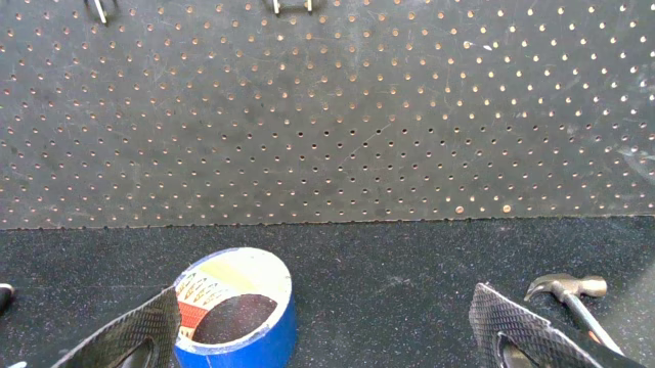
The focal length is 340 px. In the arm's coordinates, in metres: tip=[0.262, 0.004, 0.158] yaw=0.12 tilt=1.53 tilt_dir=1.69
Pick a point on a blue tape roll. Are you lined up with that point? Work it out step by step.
Blue tape roll: at (262, 351)
Going straight down, the gripper lands: below the image
Gap right in the image ≈ -0.044 m
Gap up in the image ≈ 0.055 m
Image right, in the arm's axes = (cos(yaw), sin(yaw)) = (cos(0.12), sin(0.12)) = (0.993, 0.120)
Image up, in the arm's axes = (-sin(yaw), cos(yaw)) = (-0.120, 0.993)
Move = gap right × image right + gap up × image up = -0.044 × (0.993, 0.120) + 0.055 × (-0.120, 0.993) = (-0.050, 0.049) m
Target = tip + move = (0.262, 0.004) + (-0.050, 0.049) = (0.212, 0.053) m
Length of the move = √((-0.050)² + 0.049²) = 0.070 m
Lined up (within 0.02 m)? 0.070 ≥ 0.02, so no
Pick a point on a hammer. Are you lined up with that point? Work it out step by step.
Hammer: at (558, 284)
Going straight down, the gripper lands: below the image
Gap right in the image ≈ 0.179 m
Gap up in the image ≈ 0.121 m
Image right, in the arm's axes = (cos(yaw), sin(yaw)) = (cos(0.12), sin(0.12)) = (0.993, 0.120)
Image up, in the arm's axes = (-sin(yaw), cos(yaw)) = (-0.120, 0.993)
Move = gap right × image right + gap up × image up = 0.179 × (0.993, 0.120) + 0.121 × (-0.120, 0.993) = (0.163, 0.142) m
Target = tip + move = (0.262, 0.004) + (0.163, 0.142) = (0.425, 0.146) m
Length of the move = √(0.163² + 0.142²) = 0.216 m
Lined up (within 0.02 m)? 0.216 ≥ 0.02, so no
